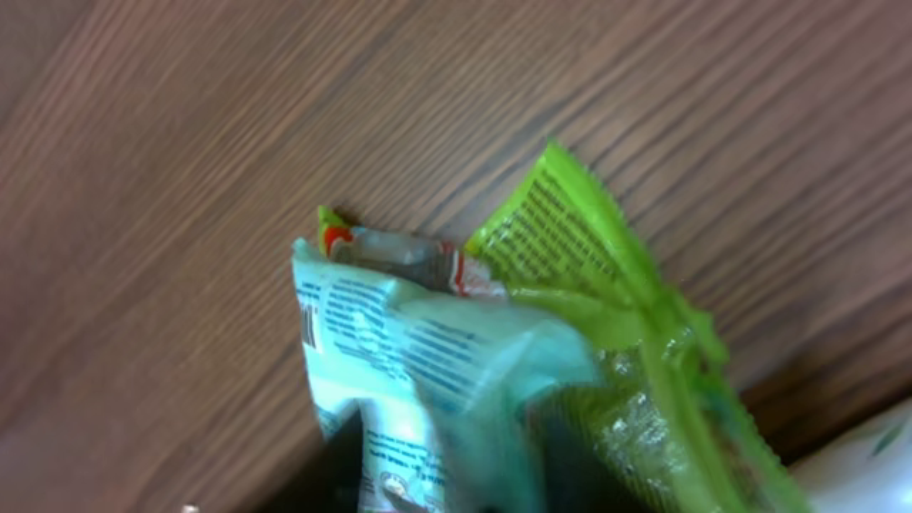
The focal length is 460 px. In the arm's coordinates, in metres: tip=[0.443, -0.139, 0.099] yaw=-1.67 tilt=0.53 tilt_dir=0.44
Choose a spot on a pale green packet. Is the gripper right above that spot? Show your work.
Pale green packet: pixel (647, 325)
Going straight down, the gripper lands at: (525, 342)
Gap right in the image ≈ 0.046 m
Gap up in the image ≈ 0.012 m
Image right, in the arm's axes = (cos(yaw), sin(yaw)) = (cos(-1.67), sin(-1.67)) = (-0.099, -0.995)
Image up, in the arm's axes = (-sin(yaw), cos(yaw)) = (0.995, -0.099)
Move = gap right × image right + gap up × image up = 0.046 × (-0.099, -0.995) + 0.012 × (0.995, -0.099) = (0.007, -0.047) m
Target = tip + move = (0.443, -0.139) + (0.007, -0.047) = (0.450, -0.186) m
Length of the move = √(0.007² + (-0.047)²) = 0.048 m
Lined up (within 0.02 m)? 0.048 ≥ 0.02, so no
